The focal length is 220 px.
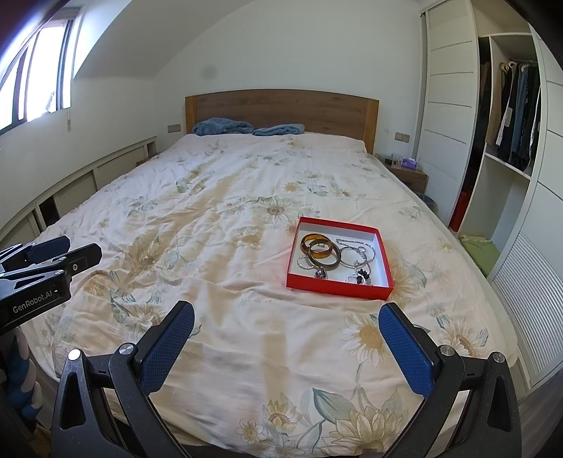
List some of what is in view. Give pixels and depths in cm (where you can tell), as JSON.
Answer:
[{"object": "wooden headboard", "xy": [281, 109], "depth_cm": 172.1}, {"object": "chain", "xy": [371, 248]}, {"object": "nightstand", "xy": [410, 174], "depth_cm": 164.7}]

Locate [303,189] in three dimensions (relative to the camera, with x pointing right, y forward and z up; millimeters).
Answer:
(62, 793, 189)

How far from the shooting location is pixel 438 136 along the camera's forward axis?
1399mm

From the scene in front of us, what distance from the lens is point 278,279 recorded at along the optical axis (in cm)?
42.1

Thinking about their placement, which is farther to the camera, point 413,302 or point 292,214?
point 292,214

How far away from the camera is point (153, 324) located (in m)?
0.286

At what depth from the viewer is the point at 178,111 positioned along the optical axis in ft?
5.820

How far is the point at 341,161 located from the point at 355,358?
1207 millimetres

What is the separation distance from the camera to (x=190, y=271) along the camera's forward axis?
0.422m

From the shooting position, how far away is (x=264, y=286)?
0.401m

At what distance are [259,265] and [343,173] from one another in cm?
76.5

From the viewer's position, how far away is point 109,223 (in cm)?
54.9

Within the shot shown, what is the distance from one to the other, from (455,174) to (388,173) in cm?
62.5

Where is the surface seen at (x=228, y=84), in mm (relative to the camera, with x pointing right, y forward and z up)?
(-551, 1629, 1486)

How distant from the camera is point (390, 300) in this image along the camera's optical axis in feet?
1.225

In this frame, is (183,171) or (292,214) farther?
(183,171)

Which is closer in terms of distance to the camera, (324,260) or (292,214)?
(324,260)

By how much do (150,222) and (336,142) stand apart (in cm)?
142.5
